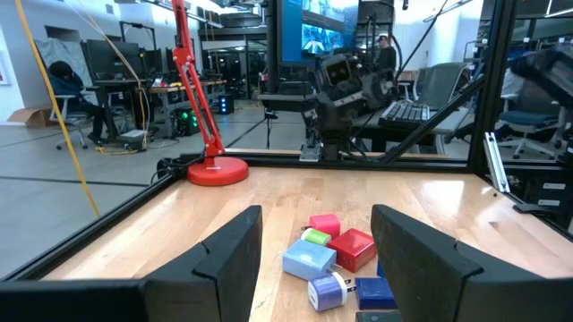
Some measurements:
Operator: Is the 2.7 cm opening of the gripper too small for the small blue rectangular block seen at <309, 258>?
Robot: Yep.
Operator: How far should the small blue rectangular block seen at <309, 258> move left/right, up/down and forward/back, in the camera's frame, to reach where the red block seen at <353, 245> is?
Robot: Right 6.0 cm, up 0.9 cm, forward 2.6 cm.
